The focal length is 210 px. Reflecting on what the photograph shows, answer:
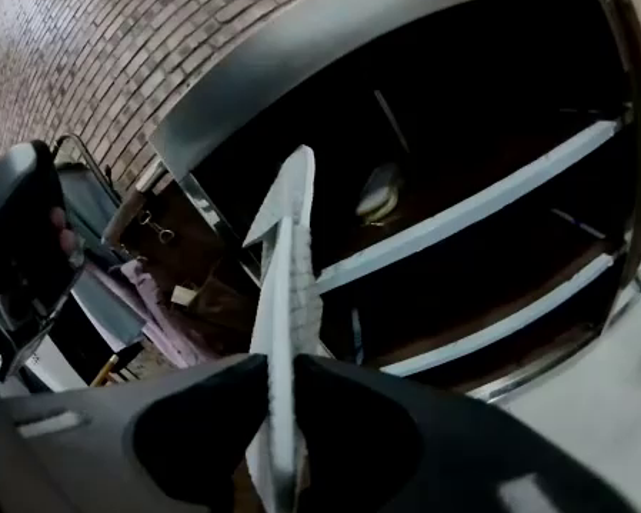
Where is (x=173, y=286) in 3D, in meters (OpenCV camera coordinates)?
(-0.285, 0.062, 0.360)

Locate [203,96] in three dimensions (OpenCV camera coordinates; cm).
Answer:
(-12.3, -17.9, 18.1)

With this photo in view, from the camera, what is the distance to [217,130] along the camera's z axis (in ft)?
0.667

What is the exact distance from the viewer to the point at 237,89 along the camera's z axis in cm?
18.2

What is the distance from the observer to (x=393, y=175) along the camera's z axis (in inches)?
17.57

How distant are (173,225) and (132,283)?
13.97 inches

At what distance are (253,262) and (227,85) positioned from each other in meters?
0.222

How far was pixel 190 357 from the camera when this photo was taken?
524 millimetres

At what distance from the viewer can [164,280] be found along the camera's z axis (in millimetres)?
355

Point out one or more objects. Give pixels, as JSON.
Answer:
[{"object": "slipper", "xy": [283, 300]}]

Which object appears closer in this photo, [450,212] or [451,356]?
[450,212]

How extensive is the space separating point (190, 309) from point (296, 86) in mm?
349

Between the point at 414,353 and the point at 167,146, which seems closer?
the point at 167,146

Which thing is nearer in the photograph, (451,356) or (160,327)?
(451,356)

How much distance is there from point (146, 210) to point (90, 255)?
1.198 ft

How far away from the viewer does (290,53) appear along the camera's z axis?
16.6 centimetres

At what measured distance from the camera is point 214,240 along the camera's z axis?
0.314 metres

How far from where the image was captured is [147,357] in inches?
46.79
